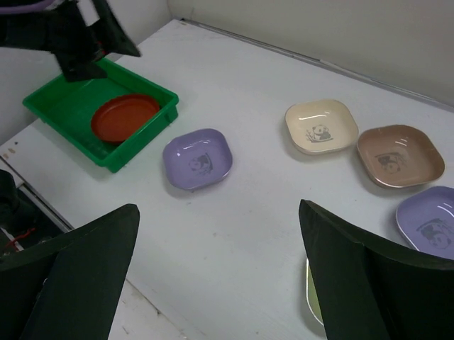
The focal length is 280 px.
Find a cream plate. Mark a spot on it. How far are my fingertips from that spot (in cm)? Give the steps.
Where the fingertips would meet: at (218, 208), depth ≈ 14.9 cm
Cream plate: at (322, 125), depth ≈ 64.7 cm
Forward = object depth − fingertip depth = 64.7 − 14.9 = 49.8 cm
Right of the fingertips ≈ 22.3 cm
Down from the fingertips ≈ -12.6 cm
Distance = √(forward² + right² + down²) = √(49.8² + 22.3² + (-12.6)²) = 56.0 cm
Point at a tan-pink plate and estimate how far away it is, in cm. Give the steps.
Pixel: (399, 156)
Opposite edges: (363, 162), (435, 149)
Size in the image = √((435 − 363)² + (162 − 149)²) = 73 px
Actual size ≈ 14.1 cm
Distance = focal length × actual size ÷ size in the image = 280 × 14.1 ÷ 73 = 54.1 cm
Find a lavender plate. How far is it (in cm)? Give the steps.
Pixel: (197, 157)
Opposite edges: (166, 170), (229, 148)
Size in the image = √((229 − 166)² + (170 − 148)²) = 67 px
Actual size ≈ 14.5 cm
Distance = focal length × actual size ÷ size in the image = 280 × 14.5 ÷ 67 = 60.6 cm
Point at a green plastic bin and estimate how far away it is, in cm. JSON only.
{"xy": [65, 105], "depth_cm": 78.8}
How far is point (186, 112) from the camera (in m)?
0.720
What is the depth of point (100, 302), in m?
0.105
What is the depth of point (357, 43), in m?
0.689
